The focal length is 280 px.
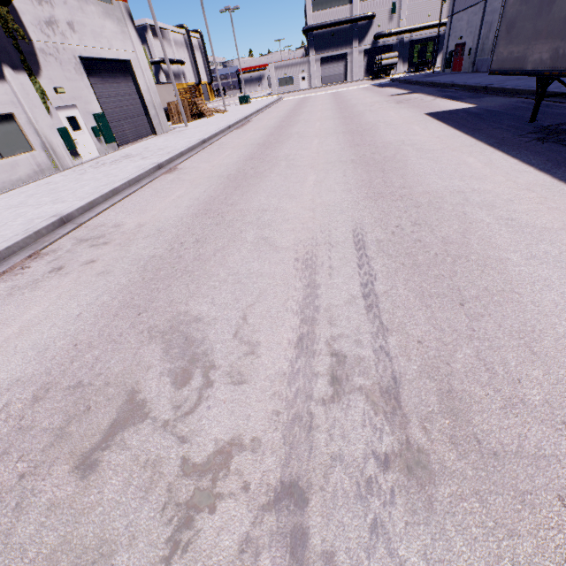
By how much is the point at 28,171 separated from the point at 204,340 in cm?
1476

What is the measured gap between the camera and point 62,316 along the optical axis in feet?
12.6

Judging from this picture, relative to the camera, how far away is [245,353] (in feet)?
9.29

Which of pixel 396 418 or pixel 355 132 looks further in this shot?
pixel 355 132

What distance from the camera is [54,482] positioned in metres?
2.08

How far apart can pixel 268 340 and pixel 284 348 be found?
0.22 meters

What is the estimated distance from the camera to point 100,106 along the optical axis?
16281 mm

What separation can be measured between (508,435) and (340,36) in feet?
224

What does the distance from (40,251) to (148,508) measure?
6.15m

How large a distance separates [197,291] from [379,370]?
2524 millimetres

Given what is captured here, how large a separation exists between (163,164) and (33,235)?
243 inches

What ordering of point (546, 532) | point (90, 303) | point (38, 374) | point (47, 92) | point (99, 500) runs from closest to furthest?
point (546, 532) < point (99, 500) < point (38, 374) < point (90, 303) < point (47, 92)

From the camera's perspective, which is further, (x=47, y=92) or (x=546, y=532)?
(x=47, y=92)

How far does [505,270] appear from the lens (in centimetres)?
329

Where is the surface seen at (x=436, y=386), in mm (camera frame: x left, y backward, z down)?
(-1227, -2264, 824)

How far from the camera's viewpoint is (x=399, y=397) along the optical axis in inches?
87.8

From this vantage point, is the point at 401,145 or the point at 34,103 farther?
the point at 34,103

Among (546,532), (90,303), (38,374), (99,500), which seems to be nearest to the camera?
(546,532)

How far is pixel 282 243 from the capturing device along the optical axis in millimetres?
4621

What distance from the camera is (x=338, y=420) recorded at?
7.06 feet

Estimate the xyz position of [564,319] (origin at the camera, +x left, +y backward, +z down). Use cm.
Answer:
(-259, -261, 34)

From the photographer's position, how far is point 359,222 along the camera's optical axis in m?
4.85

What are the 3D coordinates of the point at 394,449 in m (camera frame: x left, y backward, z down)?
(-0.77, -1.94, 1.14)
